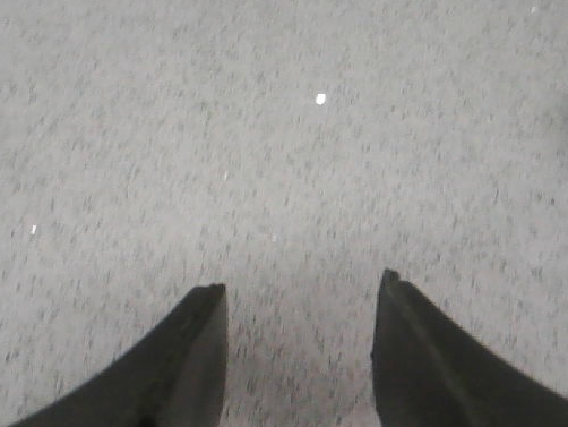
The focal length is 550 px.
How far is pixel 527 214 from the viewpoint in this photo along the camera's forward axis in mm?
337

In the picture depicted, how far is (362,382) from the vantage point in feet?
0.98

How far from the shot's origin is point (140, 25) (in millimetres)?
386

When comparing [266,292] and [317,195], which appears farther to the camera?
[317,195]

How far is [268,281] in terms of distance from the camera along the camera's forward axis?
31.9 centimetres

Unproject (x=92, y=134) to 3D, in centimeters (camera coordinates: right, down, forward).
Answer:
(-12.0, -5.0, 35.2)

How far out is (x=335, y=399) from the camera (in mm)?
296

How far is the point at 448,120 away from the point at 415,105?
0.077 feet

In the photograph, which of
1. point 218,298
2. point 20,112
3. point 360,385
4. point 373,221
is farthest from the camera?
point 20,112

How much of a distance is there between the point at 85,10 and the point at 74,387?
0.25 metres

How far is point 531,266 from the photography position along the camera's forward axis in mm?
325

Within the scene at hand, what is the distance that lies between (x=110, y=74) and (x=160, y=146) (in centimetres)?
6.6

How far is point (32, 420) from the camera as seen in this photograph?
0.233ft

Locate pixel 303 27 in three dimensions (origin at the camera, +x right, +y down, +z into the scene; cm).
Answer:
(1.4, -13.2, 38.9)

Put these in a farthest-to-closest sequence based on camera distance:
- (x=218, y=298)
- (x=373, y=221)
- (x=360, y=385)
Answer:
(x=373, y=221), (x=360, y=385), (x=218, y=298)

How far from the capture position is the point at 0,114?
1.168ft

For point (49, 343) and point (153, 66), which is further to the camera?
point (153, 66)

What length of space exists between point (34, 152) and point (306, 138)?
16.8 cm

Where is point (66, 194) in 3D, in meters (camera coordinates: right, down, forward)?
(-0.130, -0.012, 0.336)

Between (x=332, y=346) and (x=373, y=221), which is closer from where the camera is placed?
(x=332, y=346)

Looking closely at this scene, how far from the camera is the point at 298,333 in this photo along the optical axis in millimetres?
308

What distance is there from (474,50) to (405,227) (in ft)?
0.48

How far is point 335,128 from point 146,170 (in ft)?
0.40
